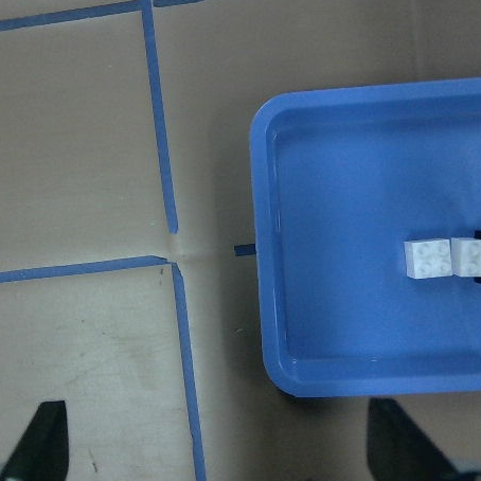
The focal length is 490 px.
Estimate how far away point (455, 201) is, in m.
0.446
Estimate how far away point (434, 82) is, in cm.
41.5
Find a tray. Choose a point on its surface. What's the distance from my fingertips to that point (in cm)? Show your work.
Where the fingertips would meet: pixel (219, 404), depth: about 16.0 cm
Tray: pixel (274, 291), depth: about 43.0 cm
Forward = object depth - fingertip depth = 43.0 - 16.0 = 27.0 cm
Right of the fingertips: about 6.8 cm
Down from the fingertips: about -0.1 cm
Straight-line distance = sqrt(forward^2 + right^2 + down^2) = sqrt(27.0^2 + 6.8^2 + (-0.1)^2) = 27.8 cm
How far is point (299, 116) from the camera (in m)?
0.436
